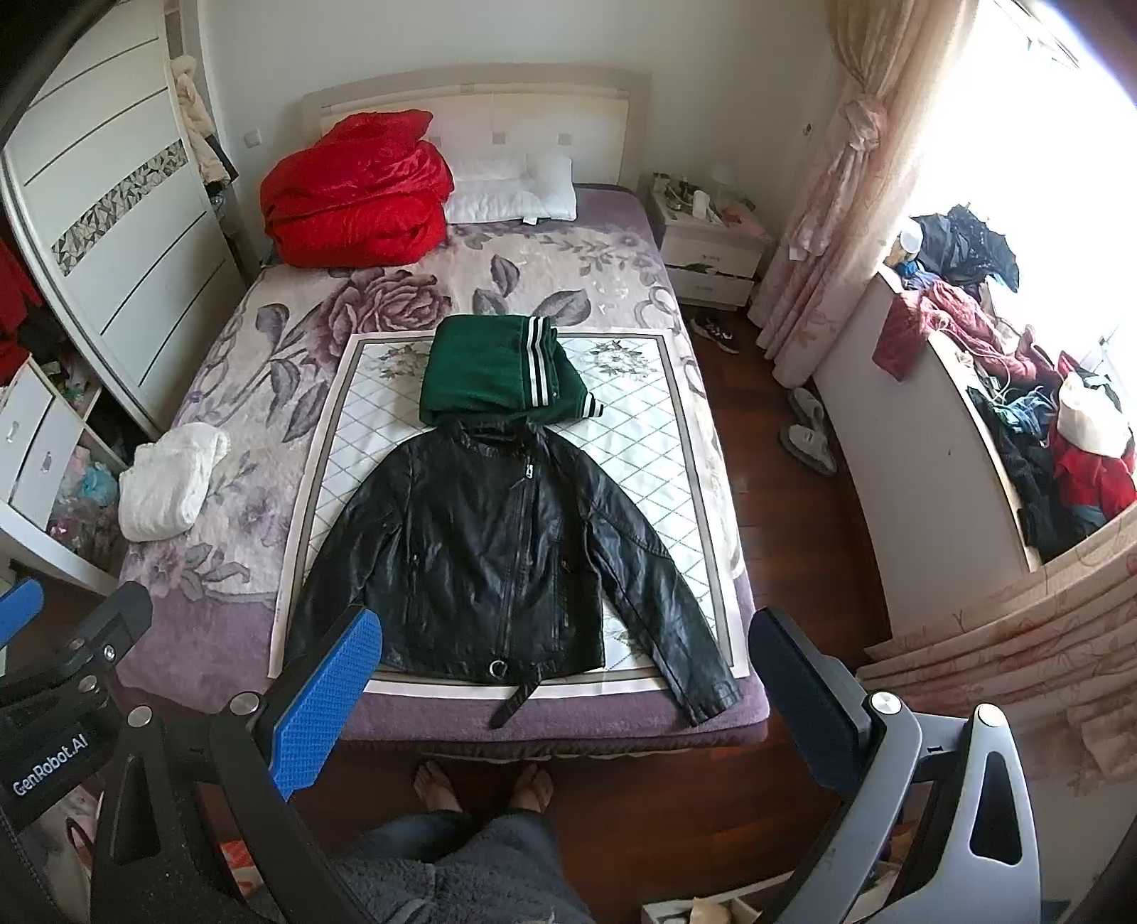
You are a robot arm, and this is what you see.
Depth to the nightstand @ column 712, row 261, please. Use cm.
That's 165.8cm.

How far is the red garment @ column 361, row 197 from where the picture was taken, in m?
1.005m.

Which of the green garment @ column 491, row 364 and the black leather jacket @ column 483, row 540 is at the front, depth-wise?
That would be the black leather jacket.

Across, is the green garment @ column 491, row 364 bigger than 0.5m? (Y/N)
N

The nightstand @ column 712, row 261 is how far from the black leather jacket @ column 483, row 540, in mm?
That's roughly 1583mm.

